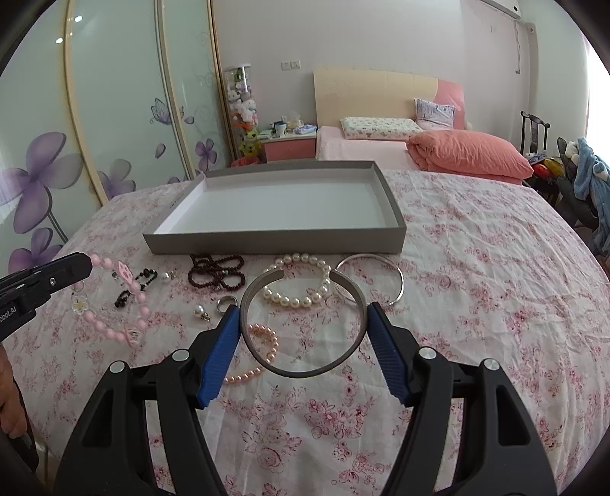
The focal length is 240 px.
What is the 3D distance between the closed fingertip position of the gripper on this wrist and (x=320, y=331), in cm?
6.3

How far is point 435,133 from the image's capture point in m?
1.055

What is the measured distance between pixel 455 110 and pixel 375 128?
3.362ft

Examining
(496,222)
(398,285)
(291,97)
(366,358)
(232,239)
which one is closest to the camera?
(366,358)

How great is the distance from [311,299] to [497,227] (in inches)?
11.66

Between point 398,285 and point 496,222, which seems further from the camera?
point 496,222

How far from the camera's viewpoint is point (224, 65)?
64.78 inches

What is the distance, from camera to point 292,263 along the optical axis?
24.7 cm

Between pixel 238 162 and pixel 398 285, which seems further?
pixel 238 162

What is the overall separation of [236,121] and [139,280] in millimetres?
2060

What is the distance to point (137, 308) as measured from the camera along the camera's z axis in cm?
20.8

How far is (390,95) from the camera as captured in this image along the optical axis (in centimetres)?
169.9

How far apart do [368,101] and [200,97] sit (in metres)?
1.450

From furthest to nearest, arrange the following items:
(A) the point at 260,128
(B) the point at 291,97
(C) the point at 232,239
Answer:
(A) the point at 260,128
(B) the point at 291,97
(C) the point at 232,239

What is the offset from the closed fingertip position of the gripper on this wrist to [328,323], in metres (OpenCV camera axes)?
(0.018, 0.026, 0.059)

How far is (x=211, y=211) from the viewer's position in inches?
13.83

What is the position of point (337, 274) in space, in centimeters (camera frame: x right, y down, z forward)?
(1.9, 1.6, 13.5)

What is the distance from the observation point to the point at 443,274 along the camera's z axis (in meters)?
0.212

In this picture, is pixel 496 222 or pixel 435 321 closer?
pixel 435 321

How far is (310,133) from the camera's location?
181.2 centimetres

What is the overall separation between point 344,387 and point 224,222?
265 millimetres

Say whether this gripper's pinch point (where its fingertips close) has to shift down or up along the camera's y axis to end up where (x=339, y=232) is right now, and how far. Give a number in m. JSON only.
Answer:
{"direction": "up", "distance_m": 0.051}

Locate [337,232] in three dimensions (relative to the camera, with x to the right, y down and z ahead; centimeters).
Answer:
(3.2, -1.5, 22.9)

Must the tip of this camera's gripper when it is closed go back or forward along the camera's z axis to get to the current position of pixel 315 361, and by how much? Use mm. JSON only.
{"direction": "forward", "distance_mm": 33}

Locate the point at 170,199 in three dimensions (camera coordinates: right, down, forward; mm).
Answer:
(-275, -98, 419)

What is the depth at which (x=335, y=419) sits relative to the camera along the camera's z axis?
0.409 feet

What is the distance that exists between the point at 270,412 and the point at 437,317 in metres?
0.156
